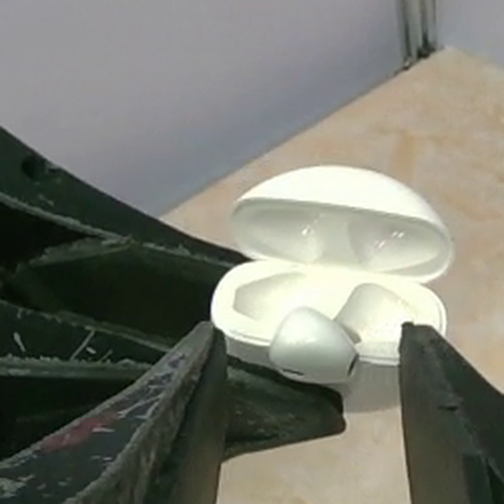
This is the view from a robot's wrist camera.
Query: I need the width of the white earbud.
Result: 16 mm.
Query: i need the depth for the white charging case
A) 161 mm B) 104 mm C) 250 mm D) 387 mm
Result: A
